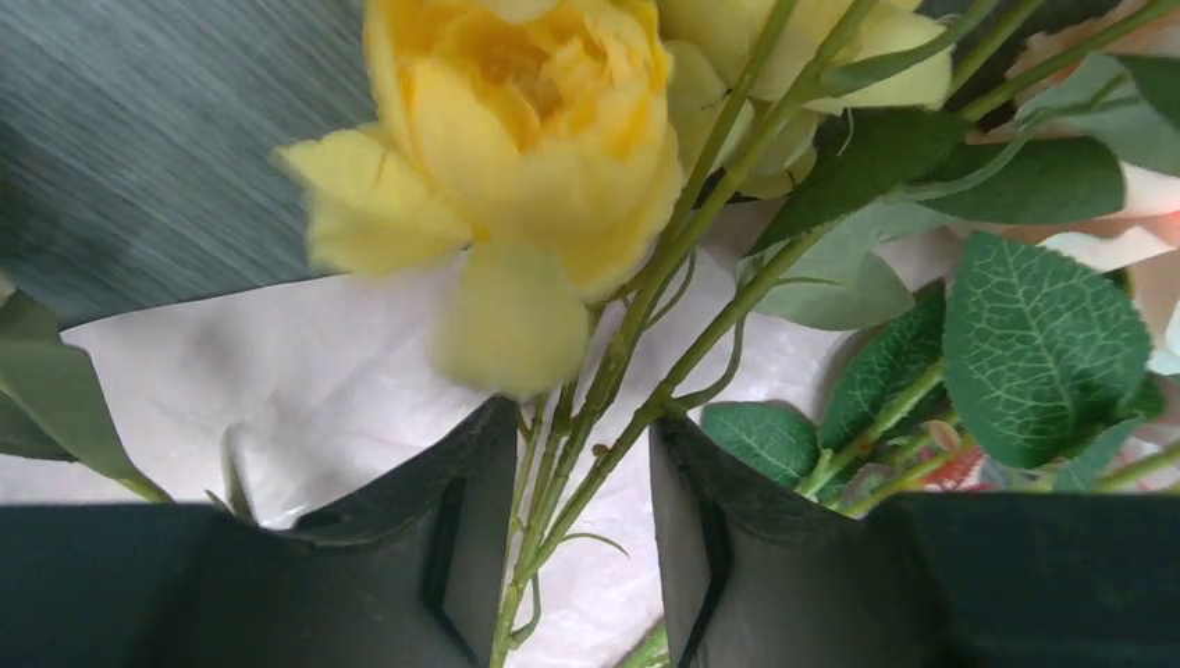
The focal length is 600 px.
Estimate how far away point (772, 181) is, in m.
0.125
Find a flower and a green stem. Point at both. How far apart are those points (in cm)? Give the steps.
Flower: pixel (514, 166), depth ≈ 9.3 cm
Green stem: pixel (1059, 61), depth ≈ 11.2 cm
Gap in the image plane ≈ 10.3 cm
Depth gap = 11.2 - 9.3 = 1.9 cm
Straight-line distance = sqrt(gap in the image plane^2 + depth gap^2) = sqrt(10.3^2 + 1.9^2) = 10.5 cm
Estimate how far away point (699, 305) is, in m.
0.145
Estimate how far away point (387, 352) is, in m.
0.138
